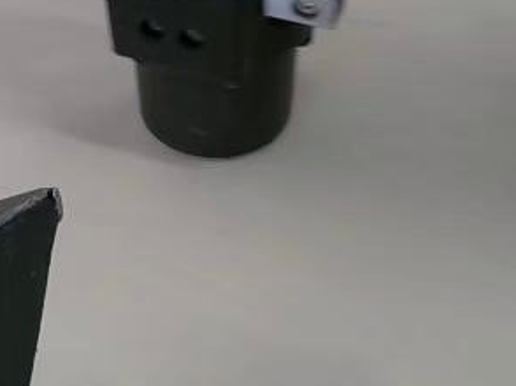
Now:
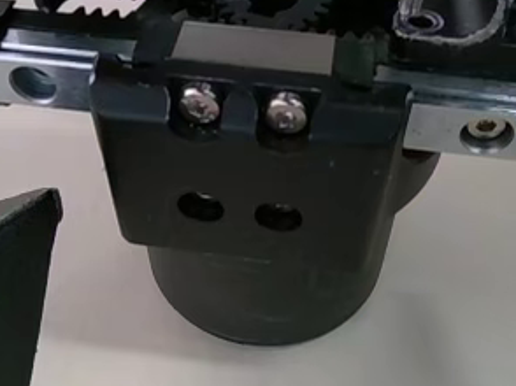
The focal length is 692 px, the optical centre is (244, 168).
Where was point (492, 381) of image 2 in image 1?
[334, 198]
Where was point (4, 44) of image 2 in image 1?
out of view
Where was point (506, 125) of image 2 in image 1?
[318, 7]
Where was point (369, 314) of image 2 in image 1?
[269, 152]
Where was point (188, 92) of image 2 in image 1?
out of view
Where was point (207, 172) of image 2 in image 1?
[154, 10]
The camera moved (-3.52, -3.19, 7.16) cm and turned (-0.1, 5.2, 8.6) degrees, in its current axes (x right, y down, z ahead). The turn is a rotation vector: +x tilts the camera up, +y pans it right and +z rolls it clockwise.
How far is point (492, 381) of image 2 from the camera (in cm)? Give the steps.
Match in image 1: (334, 198)
Lens distortion: small
With the camera's turn undone = (334, 198) rotated by (0.1, -5.2, -8.6) degrees = (274, 188)
Disparity in x = 274 - 492 = -218 px
Pixels from centre = 274 - 244 = 30 px
Depth = (focal length * move right - pixels from centre * move ahead) / disparity = (692 * (-3.52) - 30 * 7.16) / (-218) = (-2435.84 - 214.8) / (-218) = -2650.64 / (-218) = 12.2 cm
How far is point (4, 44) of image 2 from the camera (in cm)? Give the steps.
Match in image 1: out of view, so can't triangulate
Depth by eye: about 8.9 cm
